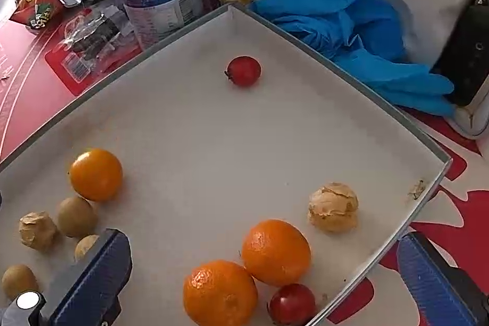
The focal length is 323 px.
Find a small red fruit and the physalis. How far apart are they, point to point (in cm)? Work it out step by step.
Small red fruit: at (243, 71), depth ≈ 22.6 cm
Physalis: at (333, 206), depth ≈ 16.5 cm
Offset in the image plane ≈ 9.8 cm
Depth offset = 22.6 - 16.5 = 6.1 cm
Distance = √(offset in the image plane² + depth offset²) = √(9.8² + 6.1²) = 11.5 cm
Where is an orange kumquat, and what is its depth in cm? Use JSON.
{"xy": [95, 174], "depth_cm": 17.6}
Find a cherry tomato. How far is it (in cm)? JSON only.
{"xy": [291, 306], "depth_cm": 14.1}
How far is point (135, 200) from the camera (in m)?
0.19
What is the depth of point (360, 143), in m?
0.21
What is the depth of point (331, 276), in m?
0.17
